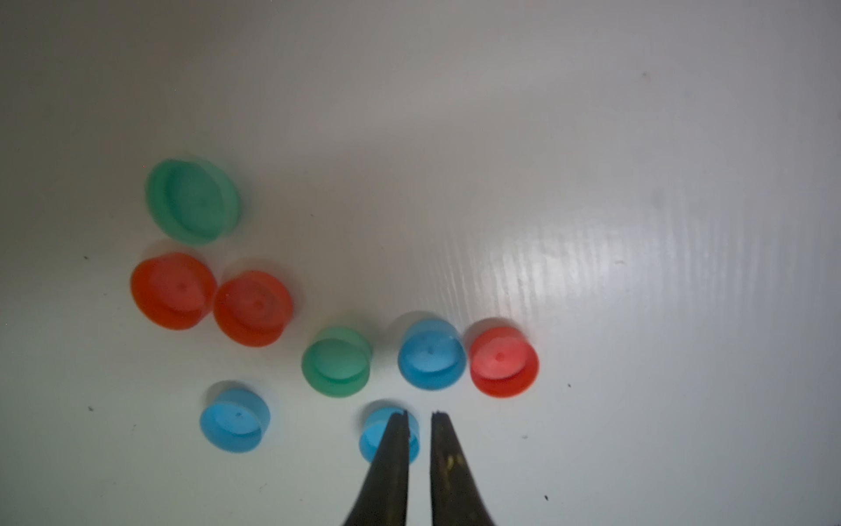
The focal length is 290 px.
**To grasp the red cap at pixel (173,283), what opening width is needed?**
0.028 m.

